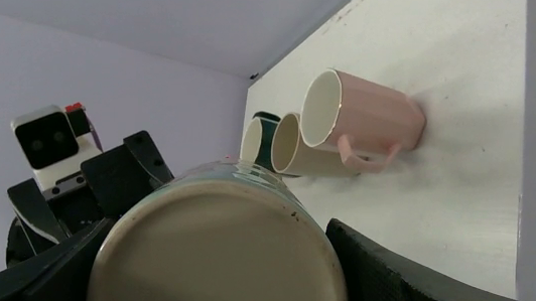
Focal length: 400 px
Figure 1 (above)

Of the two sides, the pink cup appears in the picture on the right.
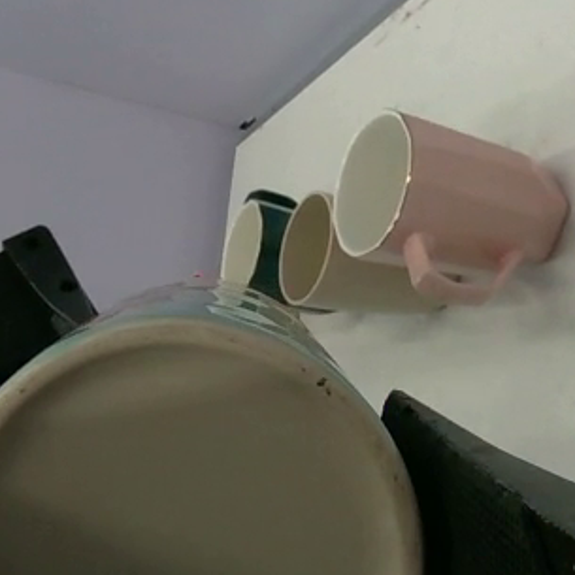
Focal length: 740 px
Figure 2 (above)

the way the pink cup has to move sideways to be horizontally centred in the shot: left.
